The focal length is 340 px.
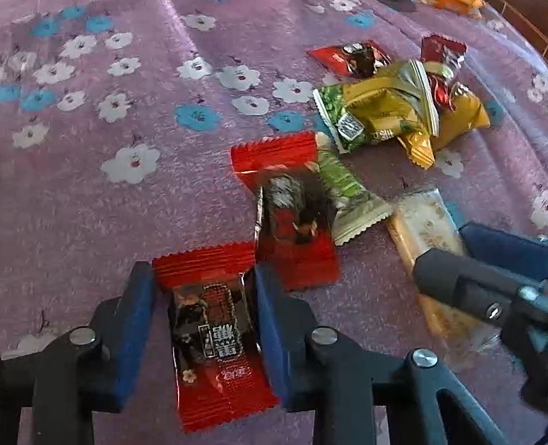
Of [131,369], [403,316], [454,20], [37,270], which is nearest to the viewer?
[131,369]

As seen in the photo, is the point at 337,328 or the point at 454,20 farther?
the point at 454,20

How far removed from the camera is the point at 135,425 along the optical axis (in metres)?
0.097

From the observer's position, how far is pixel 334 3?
274mm

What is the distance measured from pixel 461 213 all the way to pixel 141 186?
0.171m

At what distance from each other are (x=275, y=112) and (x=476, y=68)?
23.5cm

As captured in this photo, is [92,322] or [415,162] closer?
[92,322]

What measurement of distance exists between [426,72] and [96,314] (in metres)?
0.201

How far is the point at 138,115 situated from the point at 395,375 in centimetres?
16.2

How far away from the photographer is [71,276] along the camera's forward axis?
0.384ft

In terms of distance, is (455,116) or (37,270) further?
(455,116)

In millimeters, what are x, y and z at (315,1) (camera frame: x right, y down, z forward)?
(48, -201, 271)

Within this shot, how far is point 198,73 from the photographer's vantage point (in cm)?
18.5

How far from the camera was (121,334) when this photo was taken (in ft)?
0.258

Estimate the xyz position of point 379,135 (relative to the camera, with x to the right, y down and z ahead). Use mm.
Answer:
(59, -45, 176)

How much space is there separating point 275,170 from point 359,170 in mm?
61

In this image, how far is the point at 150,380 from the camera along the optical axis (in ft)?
0.350

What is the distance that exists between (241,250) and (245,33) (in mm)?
171

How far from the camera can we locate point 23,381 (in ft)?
0.190

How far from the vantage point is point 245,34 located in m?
0.216

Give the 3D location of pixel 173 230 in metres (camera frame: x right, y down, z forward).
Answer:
(-0.041, 0.003, 0.137)

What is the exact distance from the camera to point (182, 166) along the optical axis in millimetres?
153

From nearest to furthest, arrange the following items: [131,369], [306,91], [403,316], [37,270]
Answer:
[131,369], [37,270], [403,316], [306,91]
